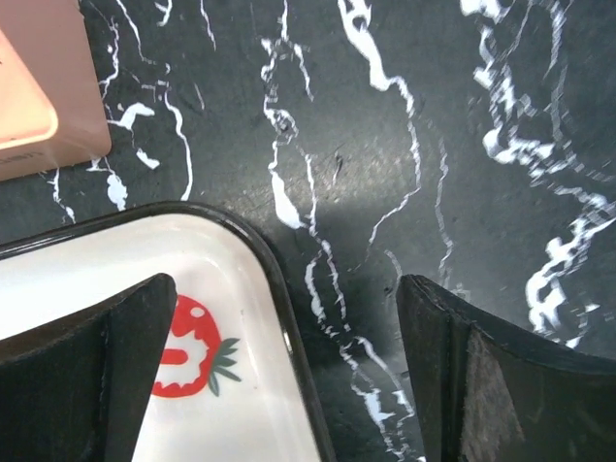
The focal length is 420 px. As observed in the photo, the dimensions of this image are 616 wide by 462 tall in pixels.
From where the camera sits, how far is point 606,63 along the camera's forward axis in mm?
185

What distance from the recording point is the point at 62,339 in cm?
8.5

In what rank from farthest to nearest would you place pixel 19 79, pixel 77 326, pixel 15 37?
pixel 19 79
pixel 15 37
pixel 77 326

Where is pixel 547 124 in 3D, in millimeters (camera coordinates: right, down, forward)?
(106, -47, 185)

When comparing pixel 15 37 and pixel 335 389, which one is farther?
pixel 335 389

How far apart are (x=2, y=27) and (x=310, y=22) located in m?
0.114

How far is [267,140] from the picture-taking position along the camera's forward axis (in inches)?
7.25

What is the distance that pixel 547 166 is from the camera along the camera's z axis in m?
0.186

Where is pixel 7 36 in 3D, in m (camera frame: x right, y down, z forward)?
(-0.090, -0.058, 0.125)

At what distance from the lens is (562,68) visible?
0.185 m

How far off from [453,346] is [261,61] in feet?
0.472

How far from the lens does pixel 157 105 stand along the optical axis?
7.27 inches

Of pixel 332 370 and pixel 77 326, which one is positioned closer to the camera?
pixel 77 326

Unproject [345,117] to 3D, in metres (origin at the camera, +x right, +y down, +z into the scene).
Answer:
(0.017, -0.049, 0.184)

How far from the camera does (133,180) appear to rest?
18.6cm

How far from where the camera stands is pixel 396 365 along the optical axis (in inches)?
7.35

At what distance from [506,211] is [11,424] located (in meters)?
0.185

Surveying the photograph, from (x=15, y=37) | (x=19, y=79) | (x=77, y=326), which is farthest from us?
(x=19, y=79)

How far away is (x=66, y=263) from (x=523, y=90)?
0.215m

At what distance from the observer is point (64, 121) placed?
0.148 m

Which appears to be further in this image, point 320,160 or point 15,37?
point 320,160

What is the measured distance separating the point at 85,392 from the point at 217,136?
12.3cm

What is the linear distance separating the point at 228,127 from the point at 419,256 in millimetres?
101
